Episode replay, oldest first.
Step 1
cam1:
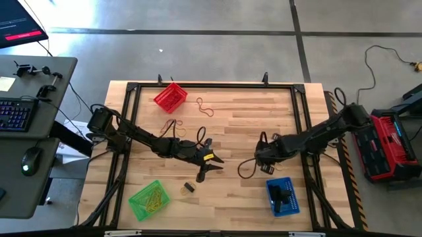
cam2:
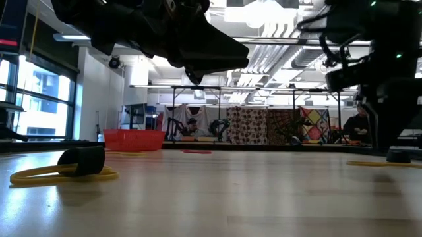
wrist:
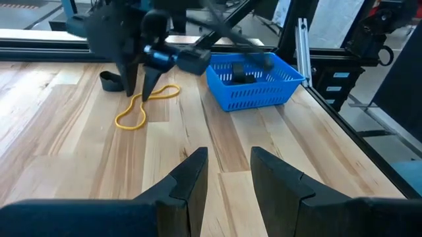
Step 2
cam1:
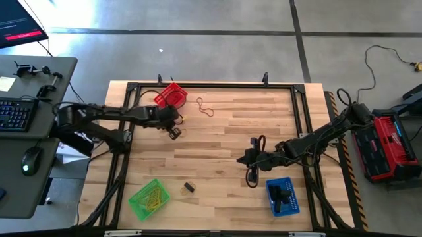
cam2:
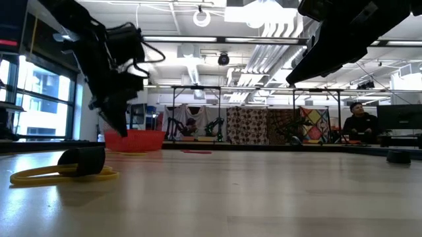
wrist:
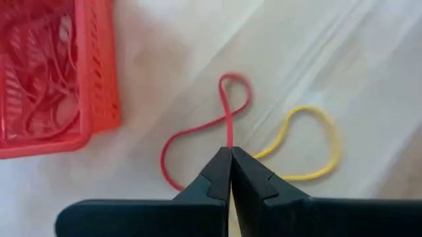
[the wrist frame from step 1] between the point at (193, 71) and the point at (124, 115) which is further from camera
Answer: the point at (124, 115)
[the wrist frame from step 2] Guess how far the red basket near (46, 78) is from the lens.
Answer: 6 inches
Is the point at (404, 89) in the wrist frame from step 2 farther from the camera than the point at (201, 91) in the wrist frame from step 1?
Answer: no
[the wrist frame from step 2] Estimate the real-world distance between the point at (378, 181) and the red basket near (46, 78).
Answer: 9 inches
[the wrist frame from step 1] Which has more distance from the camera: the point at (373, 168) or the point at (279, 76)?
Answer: the point at (279, 76)
